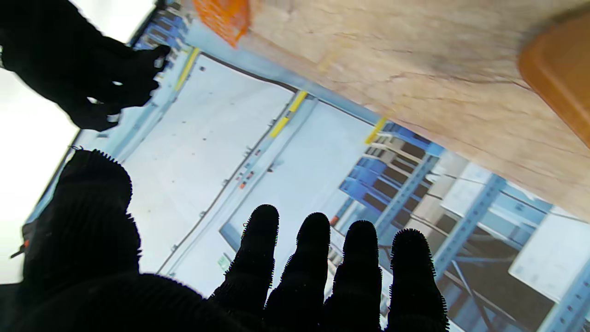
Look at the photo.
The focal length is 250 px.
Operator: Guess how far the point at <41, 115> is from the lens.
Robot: Around 988 millimetres.
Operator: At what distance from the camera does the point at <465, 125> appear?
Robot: That's 333 millimetres.
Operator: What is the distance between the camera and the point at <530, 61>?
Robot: I'd say 176 millimetres.
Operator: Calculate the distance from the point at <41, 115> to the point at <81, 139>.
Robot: Looks like 153 millimetres.
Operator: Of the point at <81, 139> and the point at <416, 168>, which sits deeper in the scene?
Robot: The point at <81, 139> is deeper.
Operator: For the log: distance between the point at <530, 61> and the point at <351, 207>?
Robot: Around 332 millimetres, point to point.
